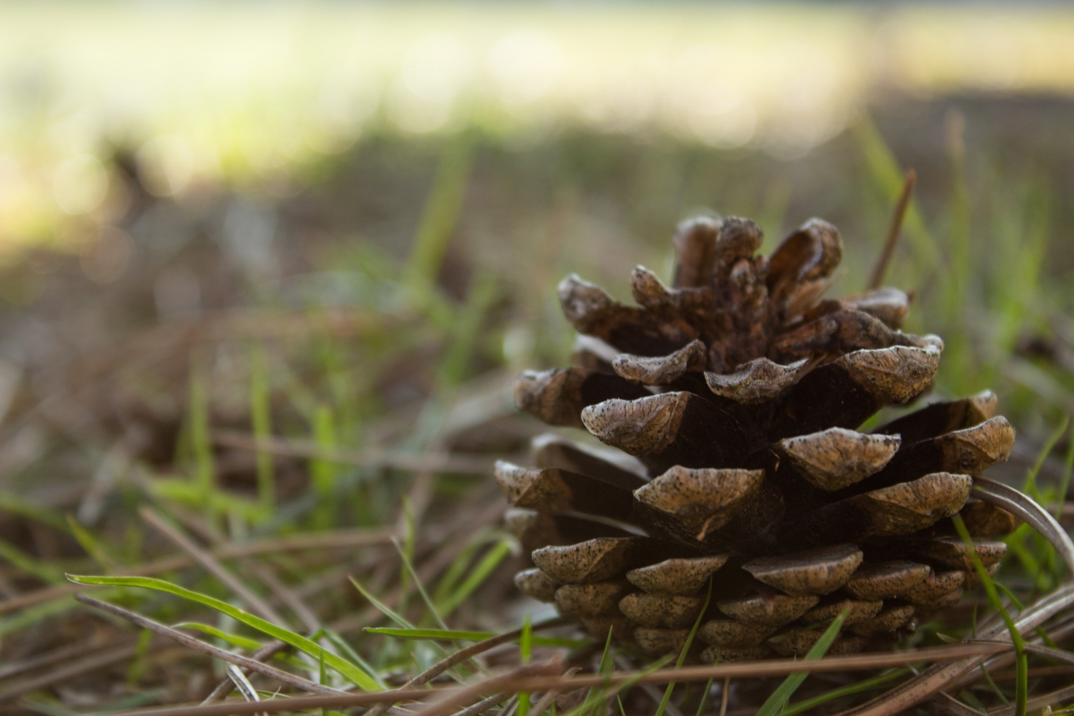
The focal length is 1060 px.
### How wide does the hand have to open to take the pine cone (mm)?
69

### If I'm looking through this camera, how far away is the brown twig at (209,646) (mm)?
145

